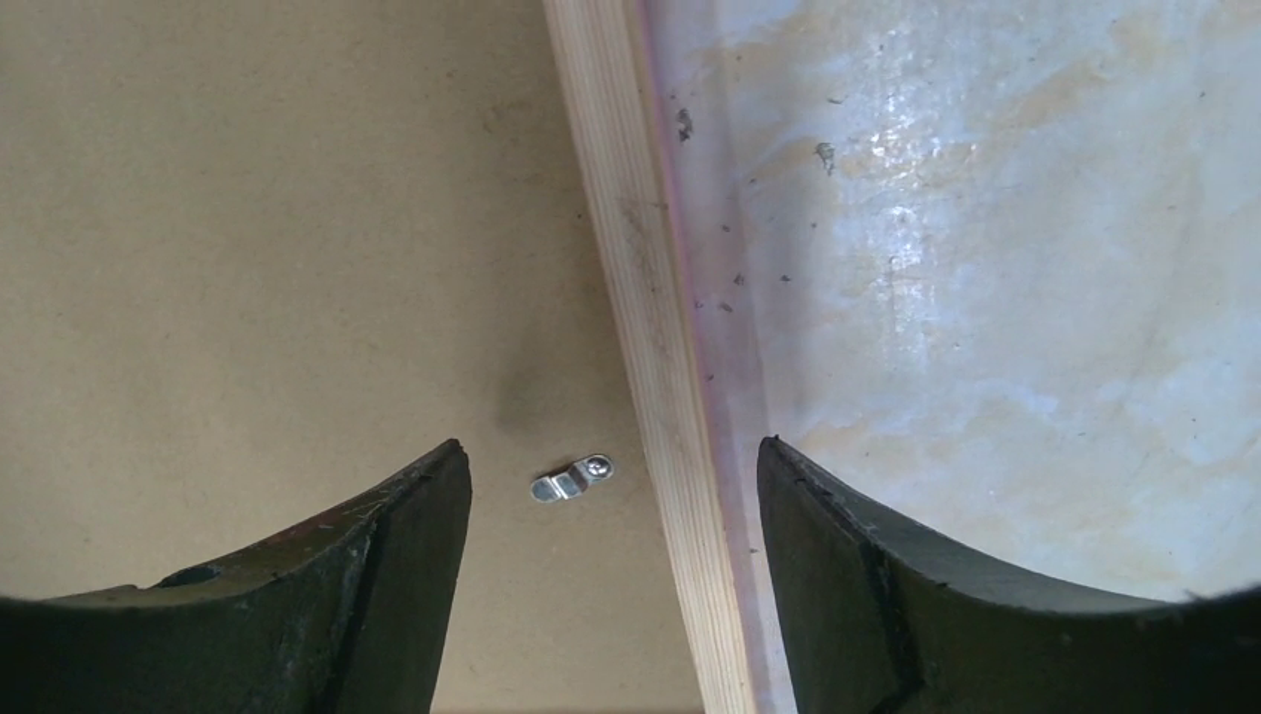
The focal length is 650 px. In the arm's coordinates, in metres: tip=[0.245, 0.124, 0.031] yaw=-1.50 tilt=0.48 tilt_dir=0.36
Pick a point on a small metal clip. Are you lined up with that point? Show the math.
Small metal clip: at (562, 484)
Going straight down, the gripper lands at: (624, 414)
Gap right in the picture ≈ -0.017 m
Gap up in the picture ≈ -0.023 m
Picture right, in the arm's axes = (cos(yaw), sin(yaw)) = (cos(-1.50), sin(-1.50)) = (0.071, -0.997)
Picture up, in the arm's axes = (-sin(yaw), cos(yaw)) = (0.997, 0.071)
Move = gap right · picture right + gap up · picture up = -0.017 · (0.071, -0.997) + (-0.023) · (0.997, 0.071) = (-0.024, 0.015) m
New position = tip + move = (0.245, 0.124) + (-0.024, 0.015) = (0.221, 0.139) m
Distance to move = √((-0.024)² + 0.015²) = 0.028 m
Lined up (within 0.02 m)? 0.028 ≥ 0.02, so no
